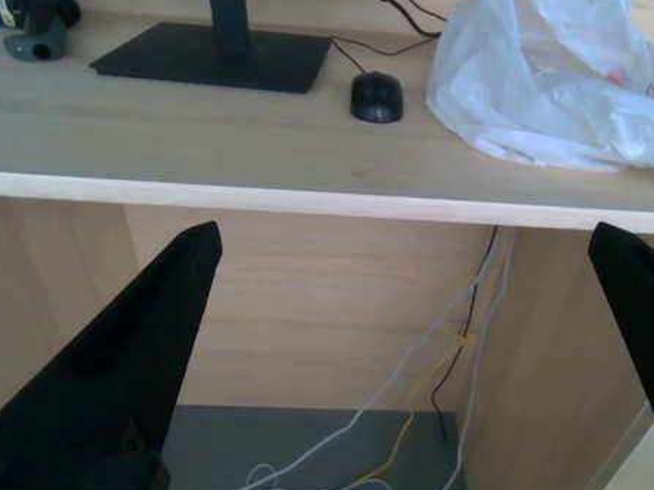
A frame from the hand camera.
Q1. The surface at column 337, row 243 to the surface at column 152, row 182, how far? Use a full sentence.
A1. The distance separating the surface at column 337, row 243 and the surface at column 152, row 182 is roughly 644mm.

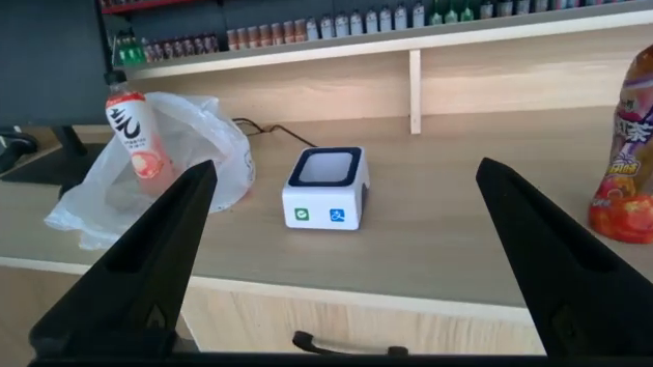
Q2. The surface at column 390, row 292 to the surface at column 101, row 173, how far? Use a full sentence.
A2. The distance separating the surface at column 390, row 292 and the surface at column 101, row 173 is roughly 518mm.

